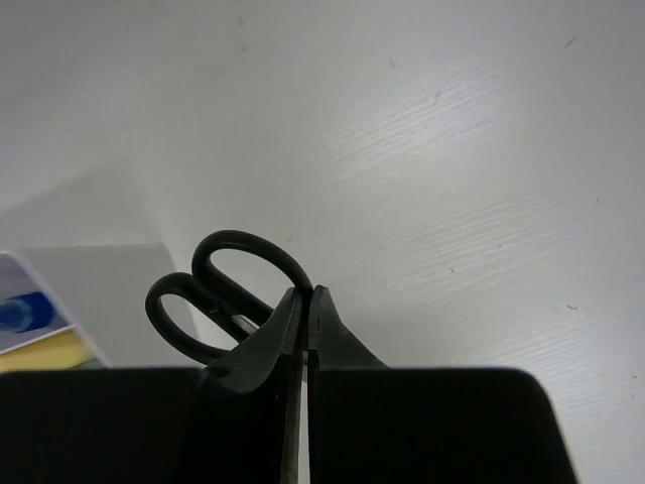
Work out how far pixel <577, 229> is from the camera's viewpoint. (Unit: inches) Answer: The camera is 10.6 in from pixel <577, 229>.
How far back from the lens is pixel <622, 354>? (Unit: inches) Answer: Roughly 10.6 in.
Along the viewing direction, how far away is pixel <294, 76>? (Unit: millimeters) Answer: It's 300 mm away.
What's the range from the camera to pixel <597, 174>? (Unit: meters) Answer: It's 0.266 m away.
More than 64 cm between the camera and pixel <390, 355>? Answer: No
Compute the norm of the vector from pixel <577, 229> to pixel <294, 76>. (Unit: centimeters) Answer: Roughly 23.1 cm in a straight line.
